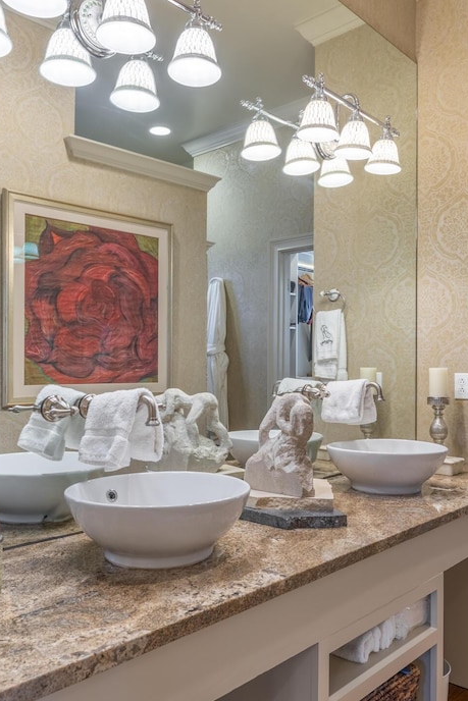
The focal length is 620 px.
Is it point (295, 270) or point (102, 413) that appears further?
point (295, 270)

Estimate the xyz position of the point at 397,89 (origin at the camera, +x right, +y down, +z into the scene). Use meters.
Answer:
(0.70, -1.12, 2.67)

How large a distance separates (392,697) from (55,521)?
962 millimetres

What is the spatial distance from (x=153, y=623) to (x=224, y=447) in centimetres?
93

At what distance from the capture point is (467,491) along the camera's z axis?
1985 millimetres

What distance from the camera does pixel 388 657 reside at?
154 cm

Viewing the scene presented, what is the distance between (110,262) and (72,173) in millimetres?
236

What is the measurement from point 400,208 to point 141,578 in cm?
204

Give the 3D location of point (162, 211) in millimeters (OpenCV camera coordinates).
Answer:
(-200, -391, 1761)

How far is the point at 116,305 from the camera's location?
1.66 meters

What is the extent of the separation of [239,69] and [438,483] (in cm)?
152

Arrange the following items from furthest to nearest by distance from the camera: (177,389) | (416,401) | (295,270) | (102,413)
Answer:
1. (416,401)
2. (295,270)
3. (177,389)
4. (102,413)

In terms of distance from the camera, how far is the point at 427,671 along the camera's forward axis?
5.63 ft

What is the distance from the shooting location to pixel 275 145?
2.11 m

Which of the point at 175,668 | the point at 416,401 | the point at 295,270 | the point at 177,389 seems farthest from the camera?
the point at 416,401

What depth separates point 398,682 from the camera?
5.22ft

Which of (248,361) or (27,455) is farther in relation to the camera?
(248,361)

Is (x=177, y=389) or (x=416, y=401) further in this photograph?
(x=416, y=401)

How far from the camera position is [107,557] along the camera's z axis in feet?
4.09

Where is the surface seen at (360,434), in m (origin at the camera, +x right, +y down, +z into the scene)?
(0.51, 0.34, 2.48)

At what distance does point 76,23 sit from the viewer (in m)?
1.53

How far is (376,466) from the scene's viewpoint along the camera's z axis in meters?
1.86

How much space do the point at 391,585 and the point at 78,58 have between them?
4.93 feet
